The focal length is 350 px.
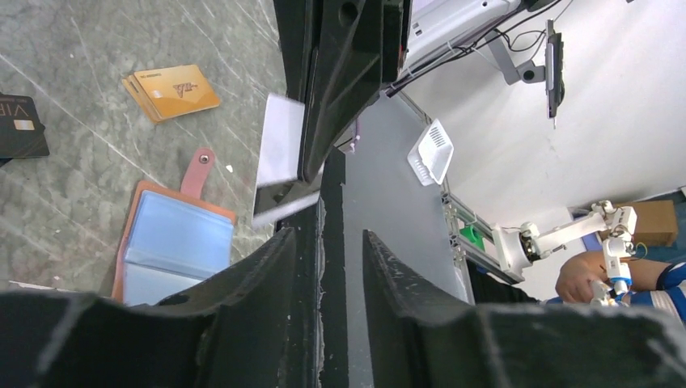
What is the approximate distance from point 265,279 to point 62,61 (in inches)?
14.26

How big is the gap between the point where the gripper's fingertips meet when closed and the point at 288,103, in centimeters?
6.5

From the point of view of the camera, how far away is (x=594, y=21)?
3.301 ft

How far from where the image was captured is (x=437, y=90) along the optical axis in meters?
1.20

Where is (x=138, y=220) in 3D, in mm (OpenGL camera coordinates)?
(-182, -22, -310)

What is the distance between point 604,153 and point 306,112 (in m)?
1.96

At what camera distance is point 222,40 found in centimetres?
49.5

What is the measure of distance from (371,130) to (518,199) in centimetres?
160.2

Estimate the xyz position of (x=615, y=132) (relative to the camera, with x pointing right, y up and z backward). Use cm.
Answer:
(119.4, 27.6, -150.9)

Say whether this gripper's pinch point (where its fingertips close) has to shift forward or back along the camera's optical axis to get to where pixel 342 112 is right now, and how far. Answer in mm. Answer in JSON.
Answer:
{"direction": "forward", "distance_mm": 45}

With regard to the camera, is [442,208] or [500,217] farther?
[500,217]

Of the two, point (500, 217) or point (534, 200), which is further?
point (500, 217)

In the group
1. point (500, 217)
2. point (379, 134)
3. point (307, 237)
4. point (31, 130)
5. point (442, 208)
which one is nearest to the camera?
point (31, 130)

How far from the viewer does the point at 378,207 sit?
0.65m

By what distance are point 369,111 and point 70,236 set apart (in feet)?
1.98

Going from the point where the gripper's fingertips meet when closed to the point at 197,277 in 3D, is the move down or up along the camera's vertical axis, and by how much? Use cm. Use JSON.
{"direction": "down", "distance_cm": 6.0}

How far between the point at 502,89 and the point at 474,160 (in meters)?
0.45

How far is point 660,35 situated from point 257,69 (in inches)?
50.13

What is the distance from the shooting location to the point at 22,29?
0.999 feet

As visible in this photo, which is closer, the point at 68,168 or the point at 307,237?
the point at 68,168

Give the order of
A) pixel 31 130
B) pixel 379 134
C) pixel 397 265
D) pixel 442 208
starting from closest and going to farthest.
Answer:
pixel 397 265
pixel 31 130
pixel 379 134
pixel 442 208

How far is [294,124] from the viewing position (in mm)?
167

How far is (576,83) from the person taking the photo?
4.023ft

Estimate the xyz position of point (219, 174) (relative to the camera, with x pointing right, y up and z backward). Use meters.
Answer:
(-0.143, 0.026, -0.406)

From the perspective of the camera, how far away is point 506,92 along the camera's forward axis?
1.24 meters

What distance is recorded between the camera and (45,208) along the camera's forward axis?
0.882 feet

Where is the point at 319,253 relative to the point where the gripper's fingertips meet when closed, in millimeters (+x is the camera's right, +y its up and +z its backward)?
(-24, -60, -326)
